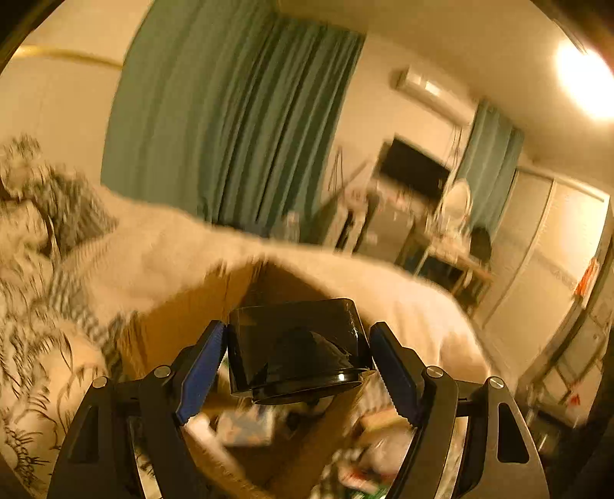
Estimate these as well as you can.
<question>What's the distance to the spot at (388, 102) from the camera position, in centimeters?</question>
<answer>That's 177.7 centimeters.</answer>
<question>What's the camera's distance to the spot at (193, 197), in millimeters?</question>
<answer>I'd say 1657 millimeters.</answer>
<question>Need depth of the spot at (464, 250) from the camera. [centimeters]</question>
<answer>Roughly 210.1 centimeters.</answer>
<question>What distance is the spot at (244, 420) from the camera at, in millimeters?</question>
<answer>The camera is 243 millimeters from the spot at (244, 420).</answer>
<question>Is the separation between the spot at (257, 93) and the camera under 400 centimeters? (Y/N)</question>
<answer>Y</answer>
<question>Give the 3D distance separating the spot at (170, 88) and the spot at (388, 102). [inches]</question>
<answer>It comes to 75.7 inches.</answer>
